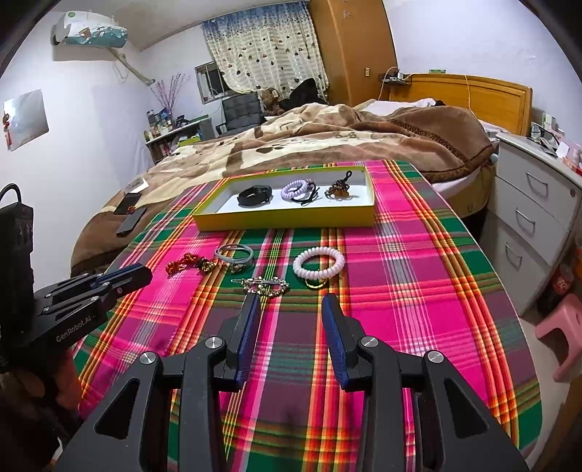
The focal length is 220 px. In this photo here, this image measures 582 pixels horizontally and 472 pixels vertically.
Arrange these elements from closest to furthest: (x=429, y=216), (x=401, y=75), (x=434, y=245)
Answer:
(x=434, y=245) < (x=429, y=216) < (x=401, y=75)

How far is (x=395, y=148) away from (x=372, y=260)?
0.653 metres

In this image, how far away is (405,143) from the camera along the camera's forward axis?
2.482 ft

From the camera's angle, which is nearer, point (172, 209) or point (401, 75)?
point (172, 209)

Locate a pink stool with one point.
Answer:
[570,316]

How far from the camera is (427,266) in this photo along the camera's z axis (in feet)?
0.690

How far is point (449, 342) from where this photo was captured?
0.139m

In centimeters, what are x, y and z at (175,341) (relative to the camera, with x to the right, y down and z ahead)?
(-11.6, 10.0, 19.2)

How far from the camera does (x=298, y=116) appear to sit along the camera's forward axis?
4.371 feet

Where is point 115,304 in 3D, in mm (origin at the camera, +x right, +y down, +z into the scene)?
(-140, 49, 135)

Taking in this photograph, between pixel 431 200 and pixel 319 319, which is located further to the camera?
pixel 431 200

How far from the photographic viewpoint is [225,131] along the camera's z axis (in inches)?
92.59

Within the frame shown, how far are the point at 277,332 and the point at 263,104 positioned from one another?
268.6 cm

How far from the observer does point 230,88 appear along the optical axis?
2.090 m

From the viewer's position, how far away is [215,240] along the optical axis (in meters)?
0.328

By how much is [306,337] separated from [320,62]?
9.353ft

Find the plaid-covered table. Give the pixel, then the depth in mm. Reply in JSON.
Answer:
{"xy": [400, 291], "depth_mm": 196}

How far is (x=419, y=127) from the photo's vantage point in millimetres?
757

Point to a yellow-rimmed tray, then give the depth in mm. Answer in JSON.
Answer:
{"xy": [284, 222], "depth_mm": 310}

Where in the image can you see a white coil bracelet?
(318, 262)

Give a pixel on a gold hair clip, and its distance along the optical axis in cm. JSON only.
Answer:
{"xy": [264, 285], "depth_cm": 23.6}

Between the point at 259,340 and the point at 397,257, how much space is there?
6.74 inches

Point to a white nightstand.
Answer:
(531,203)
